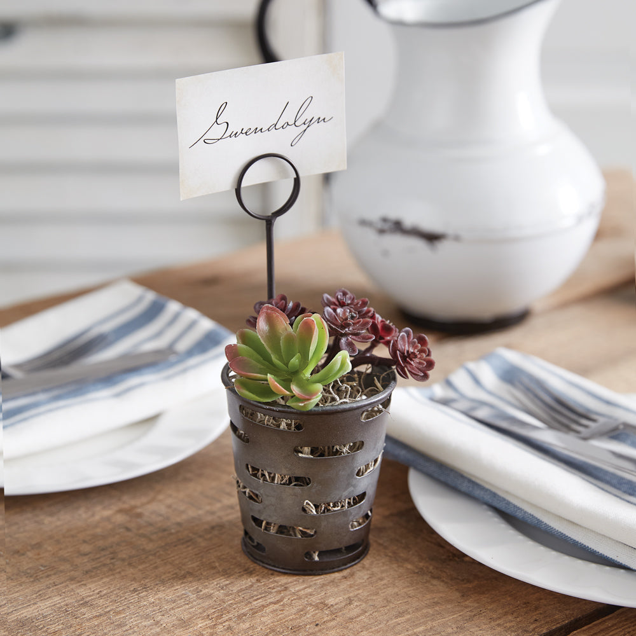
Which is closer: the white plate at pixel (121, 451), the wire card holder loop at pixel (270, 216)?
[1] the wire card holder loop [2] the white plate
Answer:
1
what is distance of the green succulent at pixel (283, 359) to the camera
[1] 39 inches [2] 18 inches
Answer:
2
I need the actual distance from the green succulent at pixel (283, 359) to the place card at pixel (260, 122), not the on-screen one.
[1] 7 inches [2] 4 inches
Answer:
2
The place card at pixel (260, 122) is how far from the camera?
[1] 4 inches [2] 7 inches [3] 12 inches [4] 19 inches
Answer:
4
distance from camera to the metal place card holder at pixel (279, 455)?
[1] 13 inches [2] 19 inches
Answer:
2
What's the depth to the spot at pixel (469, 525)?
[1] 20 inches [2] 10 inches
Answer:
1
